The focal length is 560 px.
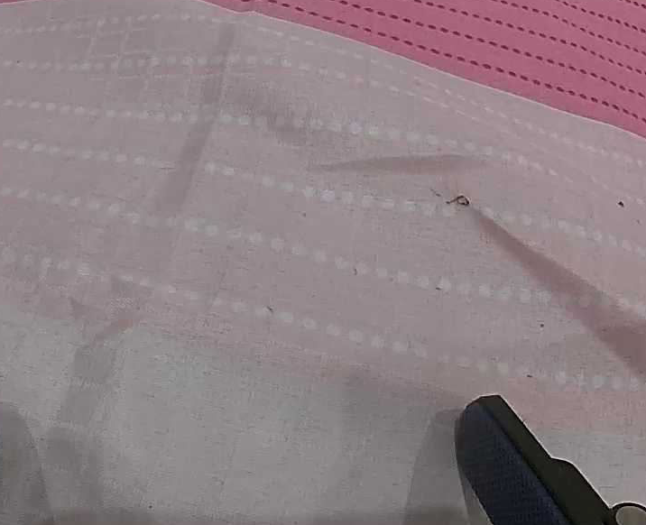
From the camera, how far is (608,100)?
209 millimetres

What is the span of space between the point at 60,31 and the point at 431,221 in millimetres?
148

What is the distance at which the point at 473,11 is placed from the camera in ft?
0.74

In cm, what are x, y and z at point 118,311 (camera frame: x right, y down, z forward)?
(-4.7, 1.2, 12.1)

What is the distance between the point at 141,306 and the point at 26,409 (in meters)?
0.04

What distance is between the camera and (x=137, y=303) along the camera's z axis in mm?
123

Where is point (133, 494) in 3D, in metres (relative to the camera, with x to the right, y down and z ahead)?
(-0.036, 0.047, 0.099)

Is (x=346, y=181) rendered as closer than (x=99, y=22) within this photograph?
Yes

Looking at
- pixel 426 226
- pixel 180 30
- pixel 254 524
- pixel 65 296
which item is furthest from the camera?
pixel 180 30

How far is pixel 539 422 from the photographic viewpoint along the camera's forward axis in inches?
4.77

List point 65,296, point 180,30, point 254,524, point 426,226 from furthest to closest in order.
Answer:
1. point 180,30
2. point 426,226
3. point 65,296
4. point 254,524

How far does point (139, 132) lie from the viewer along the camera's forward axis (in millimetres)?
153

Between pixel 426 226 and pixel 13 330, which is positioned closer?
pixel 13 330

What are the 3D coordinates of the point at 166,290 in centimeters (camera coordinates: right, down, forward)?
(-3.6, 0.7, 12.6)

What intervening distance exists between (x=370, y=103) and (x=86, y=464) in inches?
5.12

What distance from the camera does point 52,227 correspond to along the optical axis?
131mm

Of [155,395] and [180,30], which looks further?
[180,30]

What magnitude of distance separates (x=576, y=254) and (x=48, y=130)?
0.520 feet

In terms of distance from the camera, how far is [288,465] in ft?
0.35

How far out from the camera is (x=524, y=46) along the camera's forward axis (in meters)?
0.22

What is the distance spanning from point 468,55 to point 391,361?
139 mm

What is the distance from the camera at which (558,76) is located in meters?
0.21

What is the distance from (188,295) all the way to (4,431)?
2.07 inches
